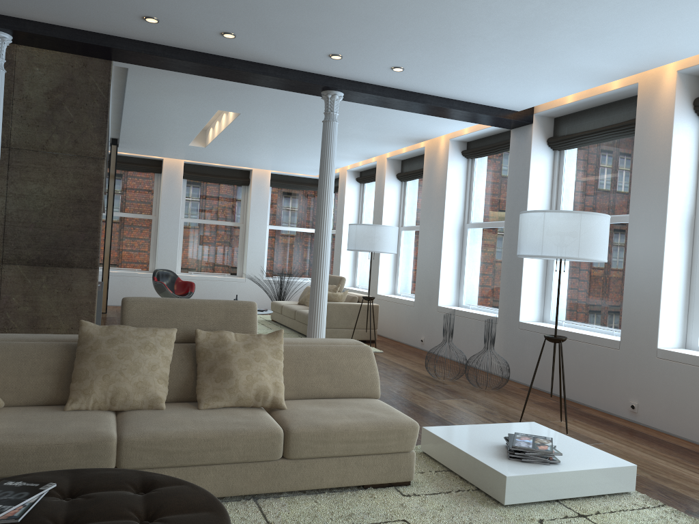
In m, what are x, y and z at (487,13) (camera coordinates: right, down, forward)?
(0.95, -1.71, 4.16)

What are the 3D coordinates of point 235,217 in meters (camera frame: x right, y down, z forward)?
(-2.47, -0.97, 13.14)

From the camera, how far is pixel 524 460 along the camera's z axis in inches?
132

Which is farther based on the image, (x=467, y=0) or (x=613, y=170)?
(x=613, y=170)

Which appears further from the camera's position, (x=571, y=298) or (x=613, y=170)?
(x=571, y=298)

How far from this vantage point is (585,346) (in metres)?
5.82

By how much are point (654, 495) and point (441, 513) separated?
1410mm

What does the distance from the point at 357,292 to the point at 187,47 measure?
21.4 ft

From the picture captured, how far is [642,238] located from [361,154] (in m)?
5.60

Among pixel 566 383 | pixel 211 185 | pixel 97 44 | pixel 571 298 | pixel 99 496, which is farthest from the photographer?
pixel 211 185

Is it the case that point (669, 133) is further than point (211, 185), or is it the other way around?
point (211, 185)

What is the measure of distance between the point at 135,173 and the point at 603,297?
31.4 ft

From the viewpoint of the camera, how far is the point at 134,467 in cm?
278

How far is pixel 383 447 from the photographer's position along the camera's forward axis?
10.7 ft

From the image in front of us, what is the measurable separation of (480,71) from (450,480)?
3591 millimetres

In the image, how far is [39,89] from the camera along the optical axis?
531 cm

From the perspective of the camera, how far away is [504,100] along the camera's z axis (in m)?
6.29

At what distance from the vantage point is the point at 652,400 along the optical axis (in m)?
5.08

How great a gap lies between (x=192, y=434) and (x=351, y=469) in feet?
2.83

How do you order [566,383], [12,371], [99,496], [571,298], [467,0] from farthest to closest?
1. [571,298]
2. [566,383]
3. [467,0]
4. [12,371]
5. [99,496]

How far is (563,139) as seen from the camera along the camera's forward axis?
6.57 m

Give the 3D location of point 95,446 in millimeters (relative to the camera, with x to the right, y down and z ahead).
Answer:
(-1137, 828, 2714)

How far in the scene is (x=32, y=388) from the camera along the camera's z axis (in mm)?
3091
